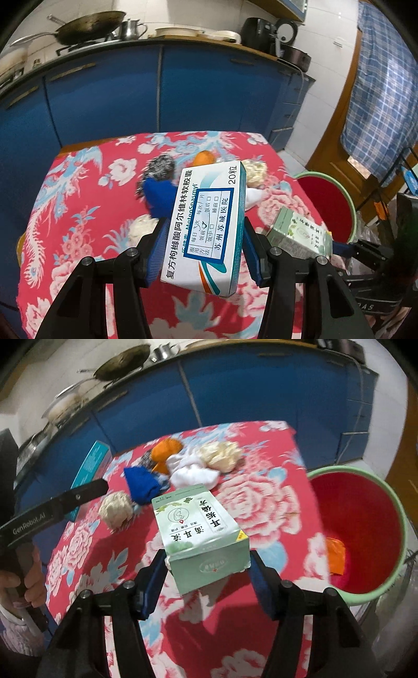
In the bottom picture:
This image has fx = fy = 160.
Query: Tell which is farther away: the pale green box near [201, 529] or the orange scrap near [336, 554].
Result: The orange scrap.
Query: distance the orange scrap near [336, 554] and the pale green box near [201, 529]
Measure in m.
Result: 0.416m.
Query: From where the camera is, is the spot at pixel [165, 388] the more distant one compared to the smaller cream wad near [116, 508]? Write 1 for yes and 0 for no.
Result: 1
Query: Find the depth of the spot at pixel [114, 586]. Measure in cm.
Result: 18.0cm.
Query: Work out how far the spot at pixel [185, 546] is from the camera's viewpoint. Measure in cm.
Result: 10.4cm.
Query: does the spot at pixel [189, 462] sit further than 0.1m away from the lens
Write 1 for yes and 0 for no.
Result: 1
